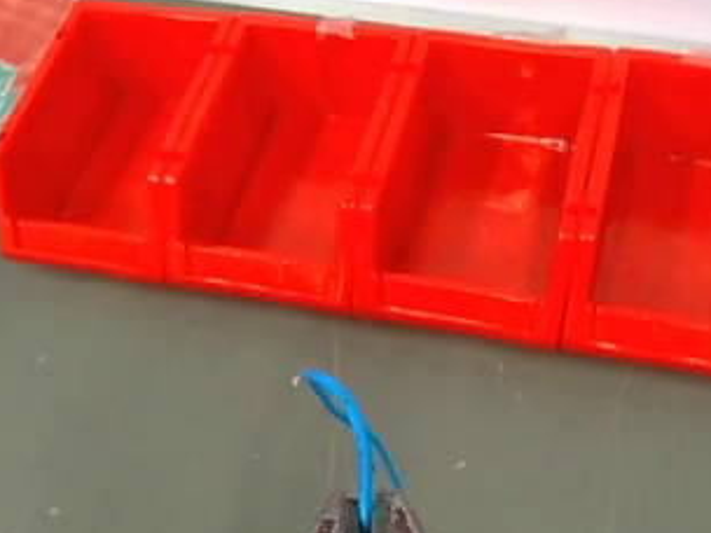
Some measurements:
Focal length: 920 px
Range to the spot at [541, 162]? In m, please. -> 0.615 meters
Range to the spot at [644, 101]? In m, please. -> 0.572 meters
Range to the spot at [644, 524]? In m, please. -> 0.470 meters
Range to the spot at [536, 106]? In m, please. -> 0.602 meters
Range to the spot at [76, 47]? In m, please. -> 0.640 meters
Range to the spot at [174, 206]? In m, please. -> 0.556 meters
